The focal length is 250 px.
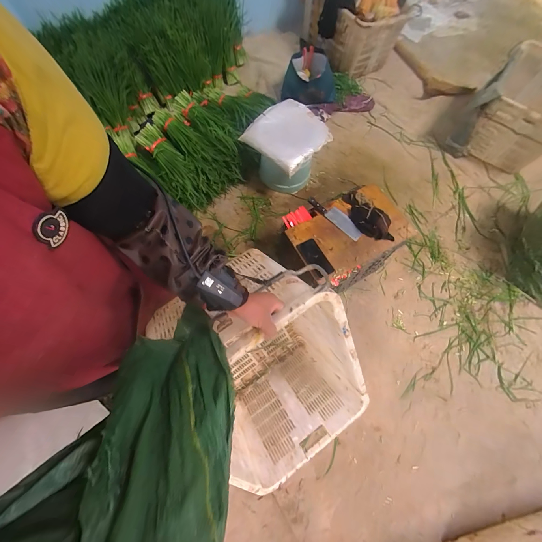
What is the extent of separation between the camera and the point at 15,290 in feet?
0.688

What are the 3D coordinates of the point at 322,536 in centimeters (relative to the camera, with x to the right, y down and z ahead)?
(18.4, 95.1, 91.4)

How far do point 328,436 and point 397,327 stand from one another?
58.1cm

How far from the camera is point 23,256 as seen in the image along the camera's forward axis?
0.679 feet

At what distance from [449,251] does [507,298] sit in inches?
13.32

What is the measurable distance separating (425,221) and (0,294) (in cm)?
158.5

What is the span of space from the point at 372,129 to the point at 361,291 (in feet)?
3.331

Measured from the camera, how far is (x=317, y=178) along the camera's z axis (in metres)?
1.430

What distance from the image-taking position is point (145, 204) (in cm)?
33.4

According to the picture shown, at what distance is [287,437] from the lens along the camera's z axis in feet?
2.971

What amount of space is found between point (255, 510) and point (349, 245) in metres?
1.040

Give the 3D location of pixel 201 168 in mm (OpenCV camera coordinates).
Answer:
(-336, -499, 1239)

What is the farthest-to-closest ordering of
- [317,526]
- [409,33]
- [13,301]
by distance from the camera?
1. [409,33]
2. [317,526]
3. [13,301]

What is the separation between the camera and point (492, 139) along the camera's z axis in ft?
4.559

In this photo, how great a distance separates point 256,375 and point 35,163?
1.005m

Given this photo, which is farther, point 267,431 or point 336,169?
point 336,169

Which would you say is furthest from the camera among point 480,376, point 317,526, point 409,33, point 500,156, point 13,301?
point 409,33

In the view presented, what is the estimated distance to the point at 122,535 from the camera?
0.216m

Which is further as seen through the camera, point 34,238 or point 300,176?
point 300,176

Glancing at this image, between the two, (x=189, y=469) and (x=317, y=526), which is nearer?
(x=189, y=469)

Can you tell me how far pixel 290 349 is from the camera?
1.079 meters

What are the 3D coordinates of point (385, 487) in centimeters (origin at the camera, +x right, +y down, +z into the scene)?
(43.2, 81.9, 96.4)

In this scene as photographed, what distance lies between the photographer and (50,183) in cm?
22.9
